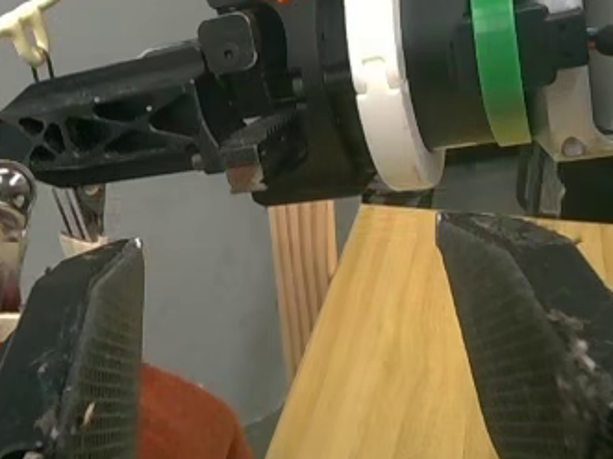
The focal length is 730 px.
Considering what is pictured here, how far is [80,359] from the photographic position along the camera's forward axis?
71 millimetres

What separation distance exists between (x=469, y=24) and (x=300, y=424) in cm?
31.6

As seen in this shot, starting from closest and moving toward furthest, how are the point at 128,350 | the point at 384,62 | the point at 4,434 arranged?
the point at 4,434 < the point at 128,350 < the point at 384,62

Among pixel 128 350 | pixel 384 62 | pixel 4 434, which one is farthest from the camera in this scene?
pixel 384 62

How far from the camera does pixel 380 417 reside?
0.43 meters

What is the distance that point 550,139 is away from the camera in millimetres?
163

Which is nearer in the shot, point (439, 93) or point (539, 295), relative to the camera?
point (539, 295)

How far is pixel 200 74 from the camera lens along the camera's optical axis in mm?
157

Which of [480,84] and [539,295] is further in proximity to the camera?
[480,84]

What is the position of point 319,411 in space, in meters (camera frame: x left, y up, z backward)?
(-0.008, -0.106, -0.433)

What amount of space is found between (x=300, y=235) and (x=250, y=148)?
1.273ft

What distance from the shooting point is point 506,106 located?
0.500ft

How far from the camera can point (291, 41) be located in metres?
0.16

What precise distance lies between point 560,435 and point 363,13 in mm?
103

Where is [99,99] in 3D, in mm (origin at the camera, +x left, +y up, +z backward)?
(48, 30, -165)

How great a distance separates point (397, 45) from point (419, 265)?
41.4 centimetres

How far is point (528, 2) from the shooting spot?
14.8 cm

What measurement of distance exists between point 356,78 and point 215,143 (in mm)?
34

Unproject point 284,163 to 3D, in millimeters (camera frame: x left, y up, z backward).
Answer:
(5, 15, -168)

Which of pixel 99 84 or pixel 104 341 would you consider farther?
pixel 99 84

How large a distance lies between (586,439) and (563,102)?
0.340ft

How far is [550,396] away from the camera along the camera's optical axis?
73 millimetres

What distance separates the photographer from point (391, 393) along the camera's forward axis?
444 millimetres
